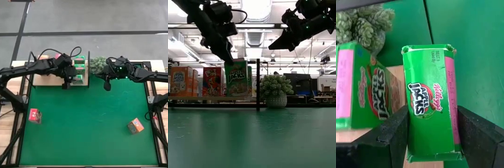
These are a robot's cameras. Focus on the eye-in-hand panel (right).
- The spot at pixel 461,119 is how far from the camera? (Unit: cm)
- about 9.0 cm
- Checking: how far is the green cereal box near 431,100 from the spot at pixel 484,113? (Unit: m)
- about 0.187 m
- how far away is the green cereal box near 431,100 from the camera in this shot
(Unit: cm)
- about 8.9 cm
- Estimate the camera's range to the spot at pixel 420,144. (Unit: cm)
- about 8.6 cm
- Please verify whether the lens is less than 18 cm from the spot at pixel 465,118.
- yes
